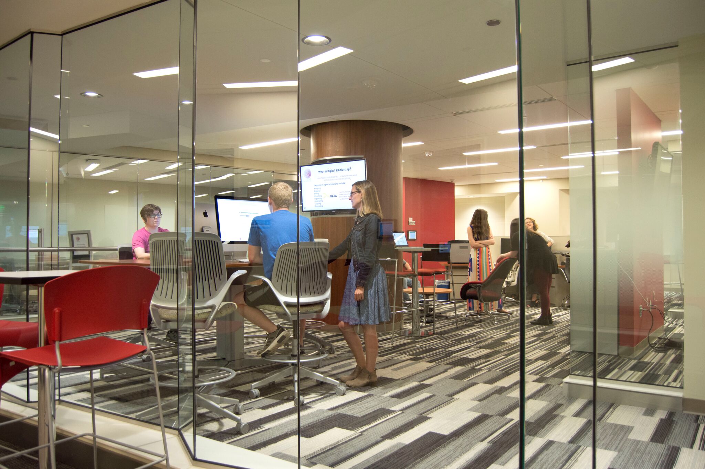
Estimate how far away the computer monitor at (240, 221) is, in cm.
258.6
